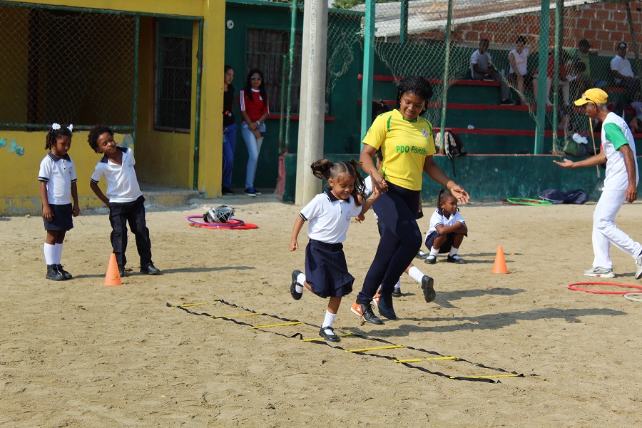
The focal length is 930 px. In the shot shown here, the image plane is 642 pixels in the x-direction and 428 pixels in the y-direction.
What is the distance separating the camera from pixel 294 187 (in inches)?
596

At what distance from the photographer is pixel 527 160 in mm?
16969

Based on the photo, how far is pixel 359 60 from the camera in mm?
17422

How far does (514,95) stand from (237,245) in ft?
32.4

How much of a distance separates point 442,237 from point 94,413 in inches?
233

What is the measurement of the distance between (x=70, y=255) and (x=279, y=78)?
24.3 feet

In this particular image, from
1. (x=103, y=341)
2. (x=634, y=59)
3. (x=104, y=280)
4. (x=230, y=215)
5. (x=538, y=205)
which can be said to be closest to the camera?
(x=103, y=341)

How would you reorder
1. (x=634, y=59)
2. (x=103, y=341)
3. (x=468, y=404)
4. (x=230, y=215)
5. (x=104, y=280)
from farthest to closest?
(x=634, y=59) > (x=230, y=215) > (x=104, y=280) > (x=103, y=341) > (x=468, y=404)

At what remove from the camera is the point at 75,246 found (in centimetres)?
1094

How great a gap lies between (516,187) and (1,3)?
9.30 metres

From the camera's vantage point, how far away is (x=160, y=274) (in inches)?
371

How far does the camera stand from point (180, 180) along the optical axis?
50.4 ft

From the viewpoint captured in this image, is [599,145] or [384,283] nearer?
[384,283]

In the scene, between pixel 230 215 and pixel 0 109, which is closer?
pixel 230 215

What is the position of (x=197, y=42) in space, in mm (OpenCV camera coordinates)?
(-1934, -2696, 14625)

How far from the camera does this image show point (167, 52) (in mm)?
15773

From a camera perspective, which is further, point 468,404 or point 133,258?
point 133,258

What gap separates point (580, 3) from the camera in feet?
64.5

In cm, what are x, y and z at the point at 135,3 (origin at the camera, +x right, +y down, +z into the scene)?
(-275, -312, 1378)

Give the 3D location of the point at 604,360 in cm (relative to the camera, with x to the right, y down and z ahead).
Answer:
(198, 102, 649)

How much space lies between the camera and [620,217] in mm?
15008

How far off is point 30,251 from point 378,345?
17.2ft

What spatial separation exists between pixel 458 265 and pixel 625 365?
4178 millimetres
